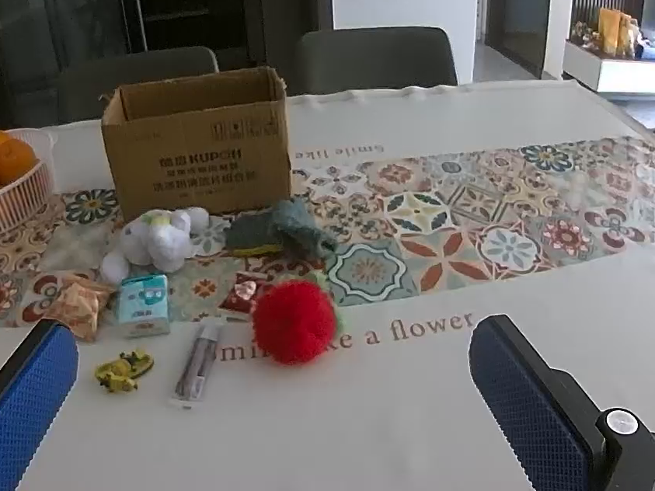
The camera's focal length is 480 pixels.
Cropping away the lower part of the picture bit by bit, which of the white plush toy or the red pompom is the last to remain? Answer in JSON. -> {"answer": "the white plush toy"}
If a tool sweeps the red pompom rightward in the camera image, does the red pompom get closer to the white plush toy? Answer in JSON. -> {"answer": "no"}
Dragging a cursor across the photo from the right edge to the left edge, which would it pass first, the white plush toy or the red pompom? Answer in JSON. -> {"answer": "the red pompom"}
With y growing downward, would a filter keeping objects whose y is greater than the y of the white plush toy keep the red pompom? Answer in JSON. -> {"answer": "yes"}
